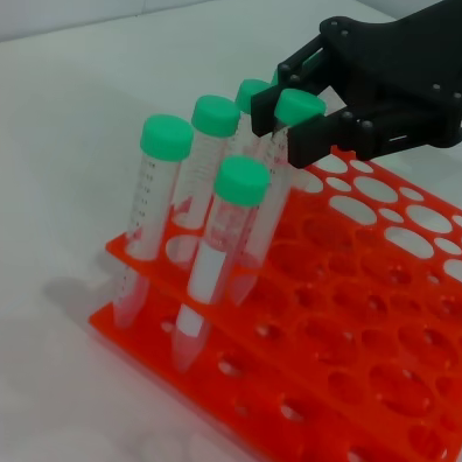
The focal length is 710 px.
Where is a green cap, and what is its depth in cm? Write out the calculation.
Pixel: (166, 133)
Endpoints: (143, 133), (191, 142)
Size in the image = sqrt((191 - 143)^2 + (142 - 133)^2) = 49 px
Physical size ≈ 1.9 cm
Depth = focal length * physical size / size in the image = 710 * 1.9 / 49 = 27.5 cm
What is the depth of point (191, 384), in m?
0.33
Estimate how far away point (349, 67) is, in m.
0.32
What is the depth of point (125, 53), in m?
0.61
